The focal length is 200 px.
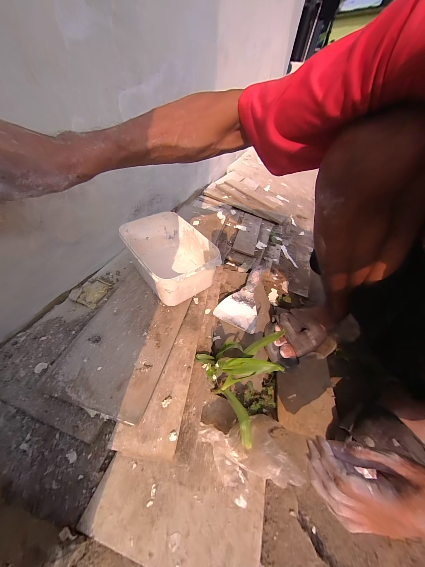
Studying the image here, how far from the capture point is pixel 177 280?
32.2 cm

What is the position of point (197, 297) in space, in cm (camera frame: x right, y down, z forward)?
(-3.3, 3.1, 43.6)

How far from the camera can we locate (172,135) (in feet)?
0.803

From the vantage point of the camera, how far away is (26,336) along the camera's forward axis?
13.07 inches

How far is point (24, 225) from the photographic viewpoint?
292 millimetres

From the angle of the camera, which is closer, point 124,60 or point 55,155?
point 55,155

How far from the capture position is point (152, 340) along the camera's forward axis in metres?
0.337

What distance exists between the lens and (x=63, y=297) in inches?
15.56

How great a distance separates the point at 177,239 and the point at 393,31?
0.417 m

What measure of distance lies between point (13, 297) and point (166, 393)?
0.287 meters

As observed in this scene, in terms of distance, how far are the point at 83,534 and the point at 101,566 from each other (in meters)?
0.043

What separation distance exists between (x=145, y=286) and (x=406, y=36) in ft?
1.418

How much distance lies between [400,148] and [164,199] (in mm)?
582

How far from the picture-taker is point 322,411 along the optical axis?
400 millimetres

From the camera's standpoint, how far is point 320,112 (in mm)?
198

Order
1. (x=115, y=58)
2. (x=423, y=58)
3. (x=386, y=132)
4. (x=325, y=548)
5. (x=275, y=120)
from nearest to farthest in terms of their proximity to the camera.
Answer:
1. (x=423, y=58)
2. (x=386, y=132)
3. (x=275, y=120)
4. (x=325, y=548)
5. (x=115, y=58)

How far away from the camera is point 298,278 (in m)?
0.678

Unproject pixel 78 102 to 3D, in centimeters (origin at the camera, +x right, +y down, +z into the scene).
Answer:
(-21.2, -28.7, 31.1)

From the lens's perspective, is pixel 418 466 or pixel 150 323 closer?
pixel 418 466

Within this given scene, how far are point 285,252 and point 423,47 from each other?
2.037ft

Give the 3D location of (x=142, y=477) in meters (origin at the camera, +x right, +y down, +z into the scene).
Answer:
(-0.098, 0.272, 0.276)

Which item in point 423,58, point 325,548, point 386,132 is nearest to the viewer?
point 423,58

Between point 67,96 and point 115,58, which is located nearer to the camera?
point 67,96
